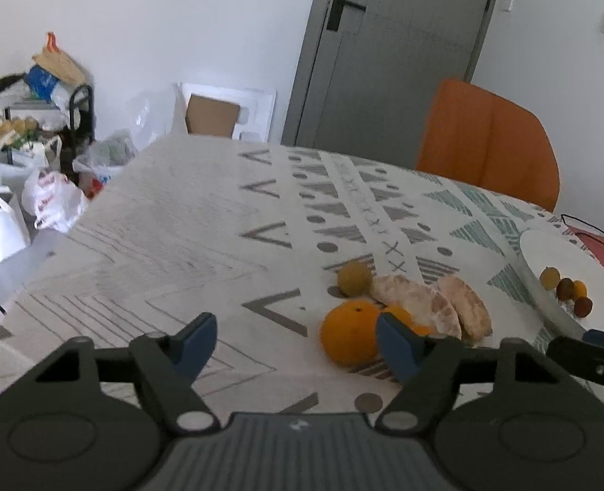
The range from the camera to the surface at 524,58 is 113 centimetres.
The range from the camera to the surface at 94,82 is 136 centimetres.
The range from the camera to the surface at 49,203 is 110 centimetres.
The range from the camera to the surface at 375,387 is 20 centimetres.
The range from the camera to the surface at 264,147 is 46 centimetres.
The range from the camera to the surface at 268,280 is 25 centimetres.
